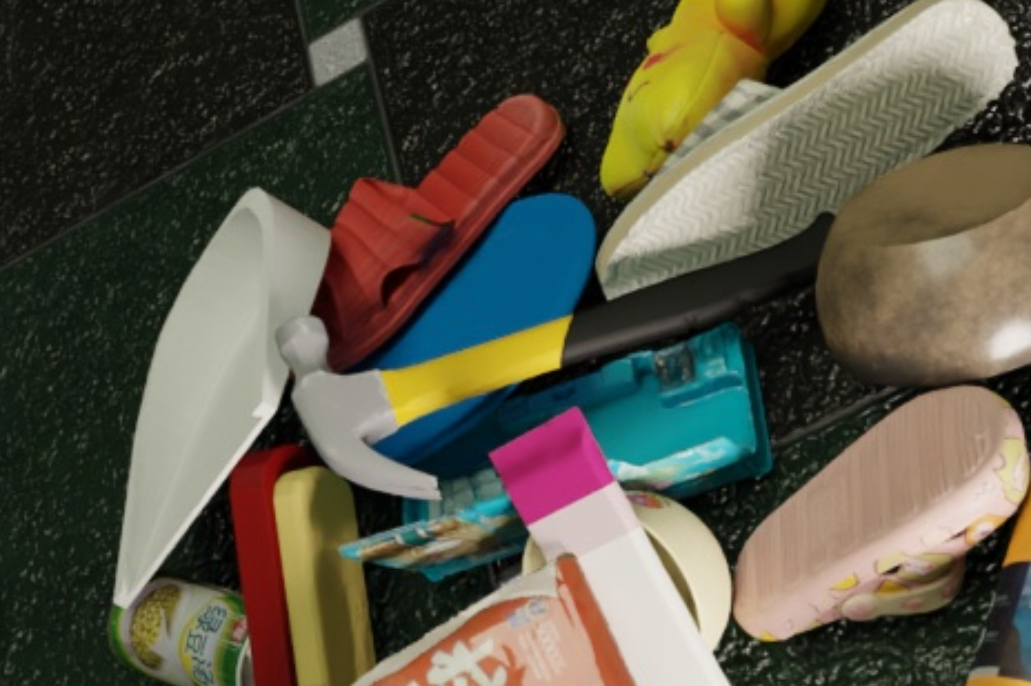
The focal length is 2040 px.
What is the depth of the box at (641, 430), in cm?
116.5
